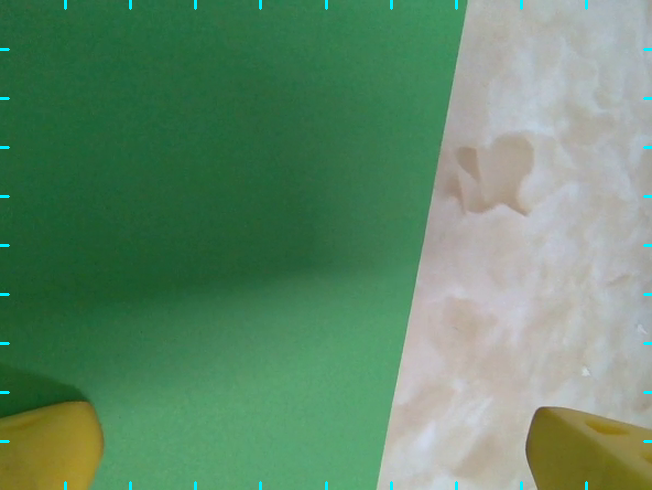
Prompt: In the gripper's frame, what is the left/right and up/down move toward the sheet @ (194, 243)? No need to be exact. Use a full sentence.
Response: Before approaching the sheet @ (194, 243), the arm must first move 3 cm left and 4 cm up.

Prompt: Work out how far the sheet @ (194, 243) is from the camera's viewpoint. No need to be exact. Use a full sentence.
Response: The camera is separated from the sheet @ (194, 243) by 9 cm.

